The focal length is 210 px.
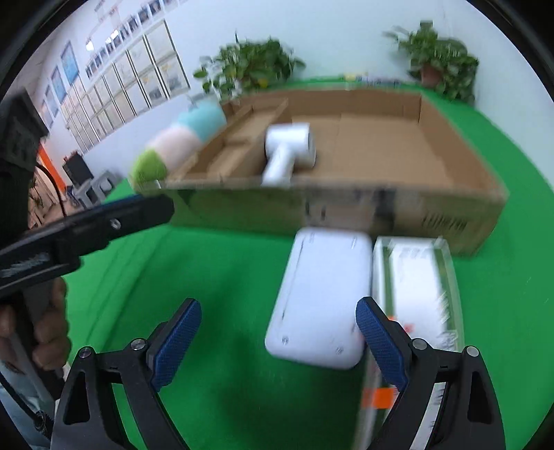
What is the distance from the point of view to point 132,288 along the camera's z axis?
9.02 inches

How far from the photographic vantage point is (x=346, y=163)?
28.3 cm

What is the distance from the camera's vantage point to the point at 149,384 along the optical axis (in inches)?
1.83

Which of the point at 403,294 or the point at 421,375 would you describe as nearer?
the point at 421,375

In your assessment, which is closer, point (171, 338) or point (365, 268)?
point (171, 338)

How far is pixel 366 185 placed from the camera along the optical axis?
14.4 cm

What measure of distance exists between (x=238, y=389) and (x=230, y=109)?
1.860 feet

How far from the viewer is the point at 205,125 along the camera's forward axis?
0.279 metres

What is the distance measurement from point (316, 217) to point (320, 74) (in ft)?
3.915

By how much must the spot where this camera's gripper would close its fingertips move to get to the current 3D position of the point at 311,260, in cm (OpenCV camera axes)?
(2.7, -1.8, 4.6)

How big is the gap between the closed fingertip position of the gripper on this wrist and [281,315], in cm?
3.0

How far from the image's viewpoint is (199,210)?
234 millimetres

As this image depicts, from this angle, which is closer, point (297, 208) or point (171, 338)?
point (171, 338)

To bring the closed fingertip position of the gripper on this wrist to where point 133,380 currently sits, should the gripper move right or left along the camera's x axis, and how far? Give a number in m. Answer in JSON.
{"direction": "left", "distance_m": 0.048}

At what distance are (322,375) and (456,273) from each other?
15.8cm

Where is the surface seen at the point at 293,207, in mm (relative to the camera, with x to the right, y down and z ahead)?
(15, -28, 186)

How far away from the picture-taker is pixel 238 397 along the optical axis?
13.2cm

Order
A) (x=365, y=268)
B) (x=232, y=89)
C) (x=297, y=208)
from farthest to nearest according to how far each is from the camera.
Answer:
(x=232, y=89)
(x=297, y=208)
(x=365, y=268)

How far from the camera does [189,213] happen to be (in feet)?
0.800

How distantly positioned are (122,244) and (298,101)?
46.8 centimetres

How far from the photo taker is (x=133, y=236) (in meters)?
0.304

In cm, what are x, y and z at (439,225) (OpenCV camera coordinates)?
(14.0, -1.1, 14.3)

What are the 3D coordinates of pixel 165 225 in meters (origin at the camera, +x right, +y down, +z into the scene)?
(-0.174, -0.020, 0.296)

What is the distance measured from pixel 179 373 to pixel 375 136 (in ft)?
1.458

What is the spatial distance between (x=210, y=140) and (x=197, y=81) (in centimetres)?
138.9

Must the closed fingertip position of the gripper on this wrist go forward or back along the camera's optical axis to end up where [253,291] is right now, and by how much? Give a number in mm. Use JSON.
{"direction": "forward", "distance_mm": 65}

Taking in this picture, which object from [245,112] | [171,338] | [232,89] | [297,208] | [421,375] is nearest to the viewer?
[421,375]
